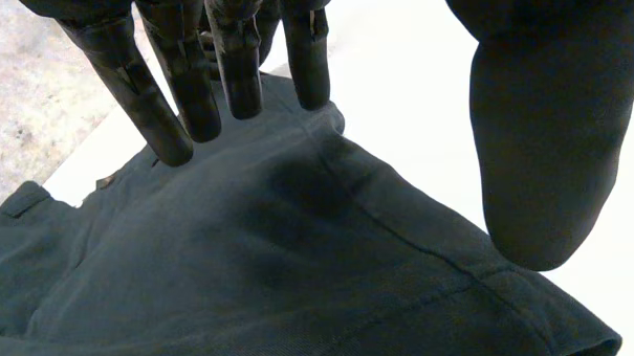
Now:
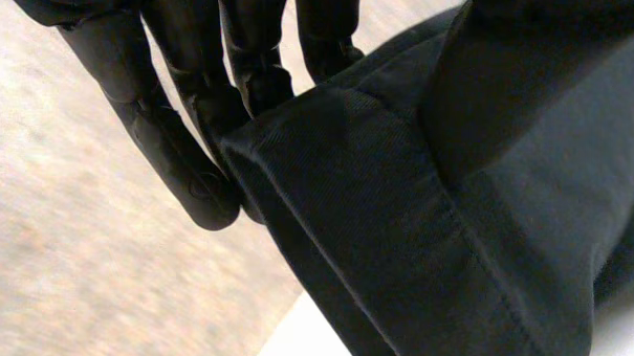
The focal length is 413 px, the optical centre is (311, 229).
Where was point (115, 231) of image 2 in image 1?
out of view
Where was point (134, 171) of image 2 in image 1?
out of view
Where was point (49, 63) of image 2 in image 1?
out of view
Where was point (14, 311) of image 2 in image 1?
out of view
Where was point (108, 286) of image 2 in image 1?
out of view
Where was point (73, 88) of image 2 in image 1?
out of view
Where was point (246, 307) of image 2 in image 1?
out of view
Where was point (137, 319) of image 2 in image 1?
out of view
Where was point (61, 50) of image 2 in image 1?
out of view
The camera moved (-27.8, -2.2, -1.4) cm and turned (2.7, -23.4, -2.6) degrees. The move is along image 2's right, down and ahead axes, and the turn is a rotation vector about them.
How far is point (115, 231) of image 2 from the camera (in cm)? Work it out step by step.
Match in image 1: out of view, so can't triangulate
Depth ≈ 66.1 cm
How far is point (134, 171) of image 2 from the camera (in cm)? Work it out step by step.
Match in image 1: out of view, so can't triangulate
Depth ≈ 66.4 cm
